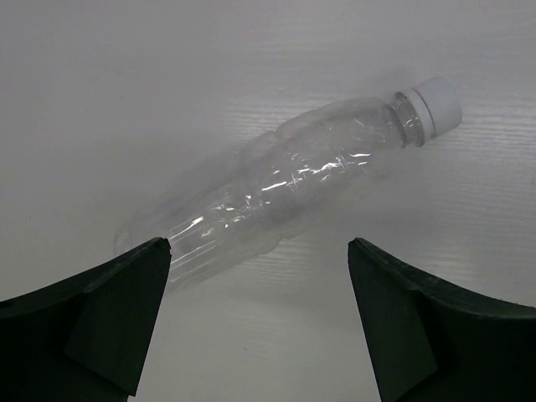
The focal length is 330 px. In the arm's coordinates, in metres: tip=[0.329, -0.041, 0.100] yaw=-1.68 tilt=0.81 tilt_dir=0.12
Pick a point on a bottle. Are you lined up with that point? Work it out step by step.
Bottle: pixel (228, 211)
Where the gripper would land if lowered straight down: (290, 215)
Error right in the picture ~ -0.047 m
Error up in the picture ~ 0.002 m
Picture right, in the arm's axes = (cos(yaw), sin(yaw)) = (cos(-1.68), sin(-1.68)) = (-0.109, -0.994)
Picture up, in the arm's axes = (-sin(yaw), cos(yaw)) = (0.994, -0.109)
Move = error right * picture right + error up * picture up = -0.047 * (-0.109, -0.994) + 0.002 * (0.994, -0.109) = (0.007, 0.046) m
Goal = tip + move = (0.329, -0.041) + (0.007, 0.046) = (0.336, 0.005) m
Distance to move = sqrt(0.007**2 + 0.046**2) = 0.047 m
Lined up (within 0.02 m)? 0.047 >= 0.02, so no
